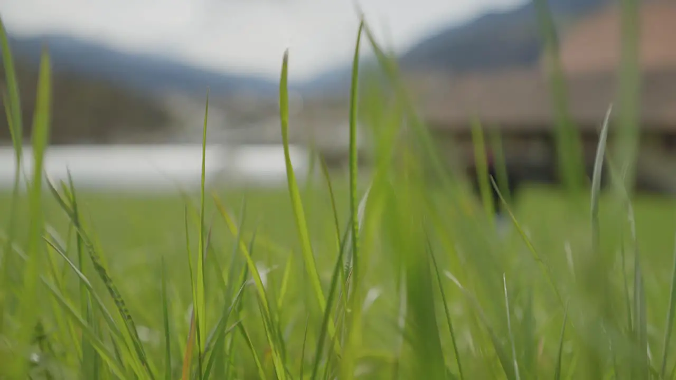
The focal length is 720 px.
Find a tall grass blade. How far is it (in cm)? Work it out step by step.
Pixel: (36, 211)
Edges: (19, 377), (46, 52)
Size in the image = sqrt((46 - 19)^2 + (377 - 52)^2) = 326 px
True size ≈ 12.0 cm
Depth = focal length * true size / size in the image = 720 * 12.0 / 326 = 26.5 cm
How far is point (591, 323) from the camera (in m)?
0.254
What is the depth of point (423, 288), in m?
0.256
